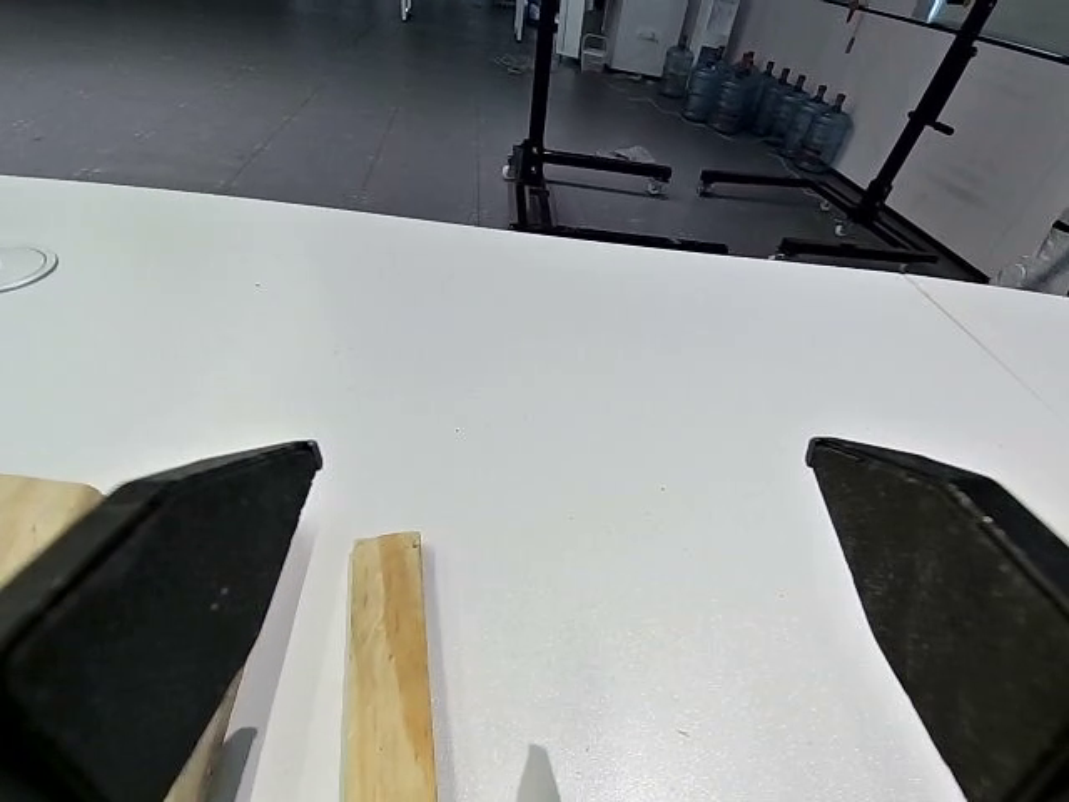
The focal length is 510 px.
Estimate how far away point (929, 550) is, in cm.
6.8
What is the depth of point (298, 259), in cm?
35.2
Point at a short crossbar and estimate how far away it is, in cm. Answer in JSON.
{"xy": [388, 670], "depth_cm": 15.6}
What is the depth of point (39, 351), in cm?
25.6
